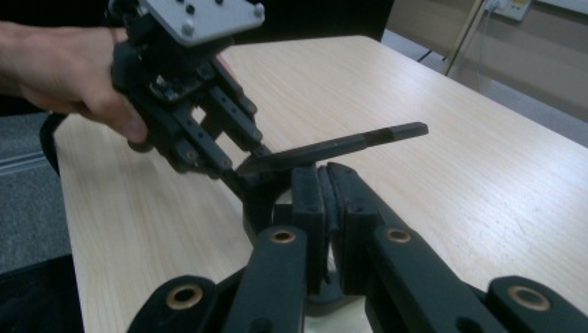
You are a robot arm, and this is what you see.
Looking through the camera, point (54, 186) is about 39.7 inches away.
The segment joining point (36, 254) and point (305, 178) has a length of 41.6 inches.
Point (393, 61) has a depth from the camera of 22.0 inches.
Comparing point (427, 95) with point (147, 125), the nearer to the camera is point (147, 125).
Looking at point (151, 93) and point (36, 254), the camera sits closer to point (151, 93).
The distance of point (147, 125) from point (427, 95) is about 16.9 inches.
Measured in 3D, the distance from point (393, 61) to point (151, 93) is 19.5 inches.
